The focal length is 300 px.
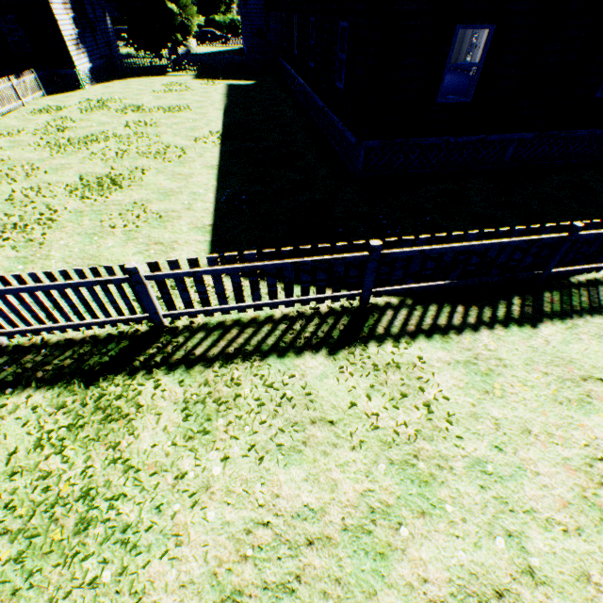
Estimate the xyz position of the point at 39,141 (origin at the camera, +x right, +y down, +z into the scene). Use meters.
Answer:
(-10.55, -6.42, 12.12)

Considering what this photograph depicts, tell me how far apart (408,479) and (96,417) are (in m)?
3.99

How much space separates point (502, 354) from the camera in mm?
4699

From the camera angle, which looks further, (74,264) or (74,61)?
(74,61)

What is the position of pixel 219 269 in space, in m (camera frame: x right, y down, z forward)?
(-1.23, -0.47, 4.49)

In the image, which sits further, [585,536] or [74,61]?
[74,61]

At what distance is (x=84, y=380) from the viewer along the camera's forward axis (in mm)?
4324

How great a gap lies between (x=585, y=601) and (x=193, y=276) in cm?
551

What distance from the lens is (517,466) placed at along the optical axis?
3.55 meters

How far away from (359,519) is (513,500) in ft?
5.67

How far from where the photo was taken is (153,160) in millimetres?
10641

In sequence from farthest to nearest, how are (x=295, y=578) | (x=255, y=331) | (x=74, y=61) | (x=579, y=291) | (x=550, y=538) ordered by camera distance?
(x=74, y=61) → (x=579, y=291) → (x=255, y=331) → (x=550, y=538) → (x=295, y=578)

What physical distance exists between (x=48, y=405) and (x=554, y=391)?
697cm

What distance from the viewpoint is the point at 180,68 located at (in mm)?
26281

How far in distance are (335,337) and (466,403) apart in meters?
2.05

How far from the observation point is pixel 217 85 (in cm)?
2088

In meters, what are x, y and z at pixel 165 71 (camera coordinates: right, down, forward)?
(-10.80, -18.27, 23.91)

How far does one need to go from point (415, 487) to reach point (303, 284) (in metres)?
3.14

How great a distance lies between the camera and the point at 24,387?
14.1ft

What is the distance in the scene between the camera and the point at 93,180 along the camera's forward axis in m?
9.42

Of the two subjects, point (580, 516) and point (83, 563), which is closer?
point (83, 563)

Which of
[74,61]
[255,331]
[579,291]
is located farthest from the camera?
[74,61]

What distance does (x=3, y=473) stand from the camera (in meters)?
3.50
